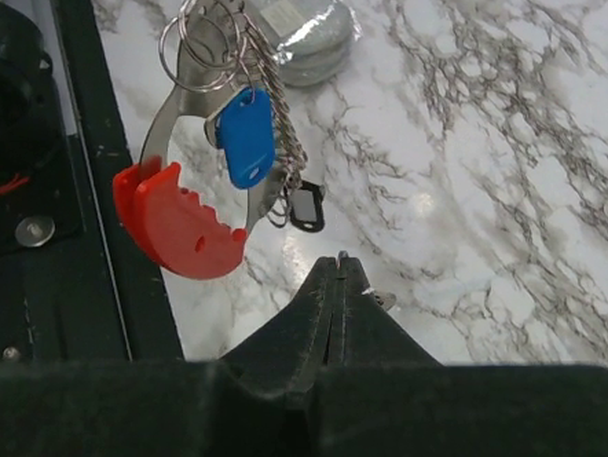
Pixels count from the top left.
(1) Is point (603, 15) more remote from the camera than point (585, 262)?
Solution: yes
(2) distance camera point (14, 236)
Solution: 465 mm
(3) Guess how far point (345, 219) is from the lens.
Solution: 475 mm
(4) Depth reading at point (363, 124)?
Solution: 527 mm
